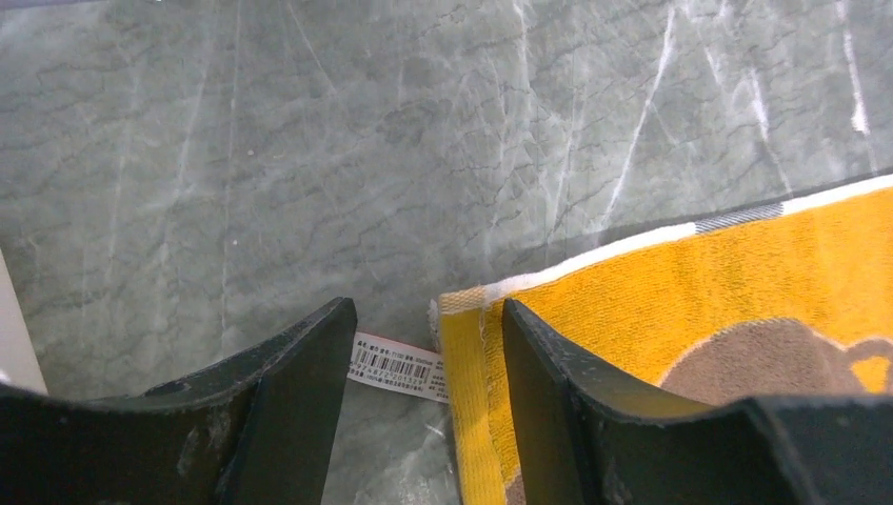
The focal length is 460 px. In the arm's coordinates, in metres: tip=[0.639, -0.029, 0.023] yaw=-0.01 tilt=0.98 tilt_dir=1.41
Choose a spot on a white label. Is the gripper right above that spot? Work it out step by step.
White label: pixel (392, 365)
Spot straight below the gripper: (421, 307)
Gap right in the picture ≈ -0.010 m
Gap up in the picture ≈ -0.020 m
Picture right, in the arm's axes = (cos(yaw), sin(yaw)) = (cos(-0.01), sin(-0.01)) = (1.000, -0.010)
Picture up, in the arm's axes = (-sin(yaw), cos(yaw)) = (0.010, 1.000)
Move = gap right × picture right + gap up × picture up = -0.010 × (1.000, -0.010) + (-0.020) × (0.010, 1.000) = (-0.010, -0.020) m
Goal = tip + move = (0.639, -0.029) + (-0.010, -0.020) = (0.629, -0.049) m
Length of the move = √((-0.010)² + (-0.020)²) = 0.022 m
Lined up (within 0.02 m)? 0.022 ≥ 0.02, so no
